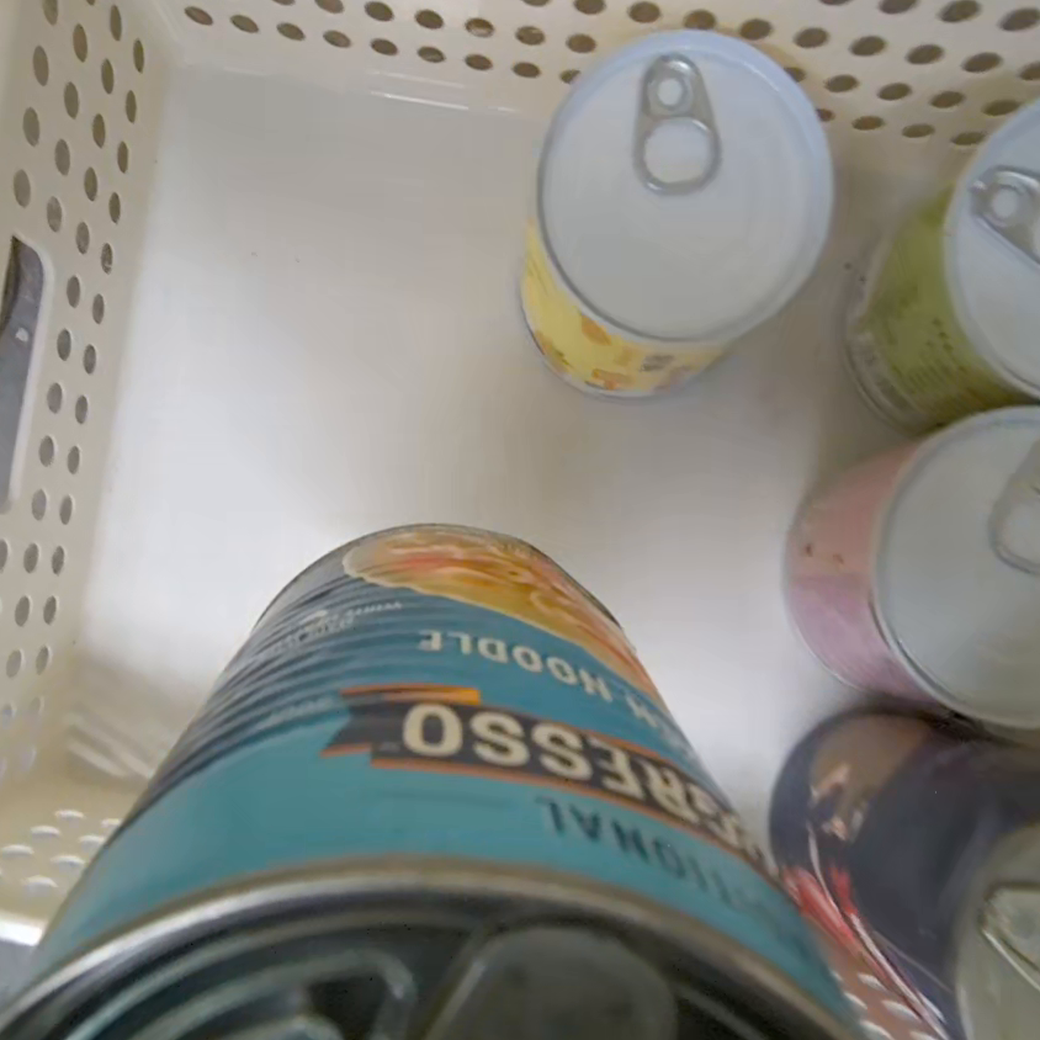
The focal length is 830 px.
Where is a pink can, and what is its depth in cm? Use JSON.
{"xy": [988, 558], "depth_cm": 21.3}
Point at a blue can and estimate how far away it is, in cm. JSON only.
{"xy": [438, 712], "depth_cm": 8.2}
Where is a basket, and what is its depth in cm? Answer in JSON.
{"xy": [281, 44], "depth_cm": 26.2}
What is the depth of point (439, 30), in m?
0.241
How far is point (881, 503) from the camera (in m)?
0.215
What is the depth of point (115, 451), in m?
0.286
